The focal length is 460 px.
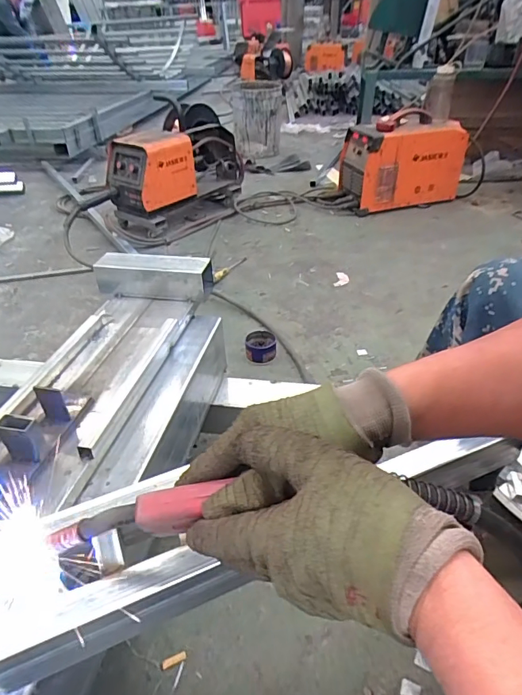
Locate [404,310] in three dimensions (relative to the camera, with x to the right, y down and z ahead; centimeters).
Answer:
(40.3, -10.4, 127.9)

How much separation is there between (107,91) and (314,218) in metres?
1.418

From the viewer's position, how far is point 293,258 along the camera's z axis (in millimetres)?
1554

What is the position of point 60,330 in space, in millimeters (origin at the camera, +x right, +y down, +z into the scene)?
(-539, -46, 1225)

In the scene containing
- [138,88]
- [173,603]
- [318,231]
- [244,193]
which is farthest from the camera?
[138,88]

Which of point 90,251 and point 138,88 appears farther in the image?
point 138,88

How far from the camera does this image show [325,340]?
1.190m

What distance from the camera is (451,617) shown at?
0.613 feet

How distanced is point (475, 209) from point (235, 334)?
50.23 inches

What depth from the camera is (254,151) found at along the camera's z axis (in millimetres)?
2340

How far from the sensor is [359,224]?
5.743 ft

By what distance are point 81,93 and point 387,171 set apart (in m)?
1.571

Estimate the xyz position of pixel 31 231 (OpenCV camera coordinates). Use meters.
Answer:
(-0.833, -0.423, 1.657)

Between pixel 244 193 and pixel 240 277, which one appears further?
pixel 244 193

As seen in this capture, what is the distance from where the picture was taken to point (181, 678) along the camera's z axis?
602 mm

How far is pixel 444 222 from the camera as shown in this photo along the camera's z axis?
1.773m

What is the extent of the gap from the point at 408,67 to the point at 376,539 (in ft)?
8.477

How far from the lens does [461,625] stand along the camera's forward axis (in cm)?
18.4

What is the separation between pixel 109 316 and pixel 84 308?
0.599 meters

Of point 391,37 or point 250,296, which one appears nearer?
point 250,296

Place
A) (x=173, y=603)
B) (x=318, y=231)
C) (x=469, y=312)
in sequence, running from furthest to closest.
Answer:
(x=318, y=231), (x=469, y=312), (x=173, y=603)

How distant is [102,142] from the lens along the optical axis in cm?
220.6

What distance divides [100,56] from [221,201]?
3.939 feet
